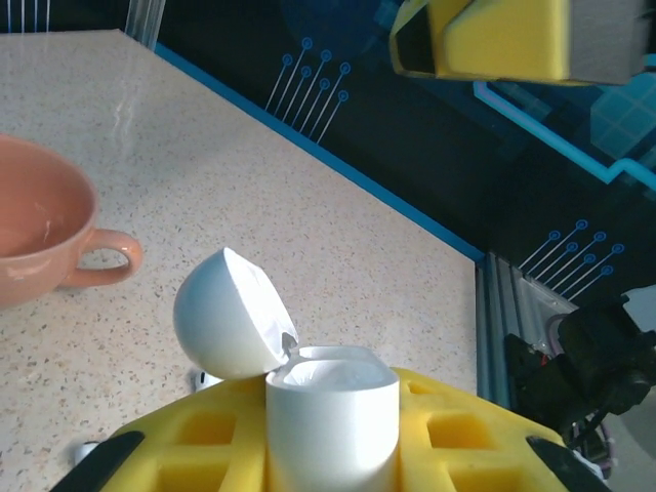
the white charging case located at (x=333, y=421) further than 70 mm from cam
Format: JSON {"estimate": false}
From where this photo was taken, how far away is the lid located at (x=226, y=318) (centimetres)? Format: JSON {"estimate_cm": 6}
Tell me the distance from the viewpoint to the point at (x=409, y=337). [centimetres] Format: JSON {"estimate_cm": 44}
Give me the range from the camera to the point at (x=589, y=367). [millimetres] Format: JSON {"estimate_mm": 370}
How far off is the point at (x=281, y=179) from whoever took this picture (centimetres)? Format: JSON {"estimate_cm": 56}
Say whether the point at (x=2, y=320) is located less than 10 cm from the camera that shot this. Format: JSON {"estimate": false}
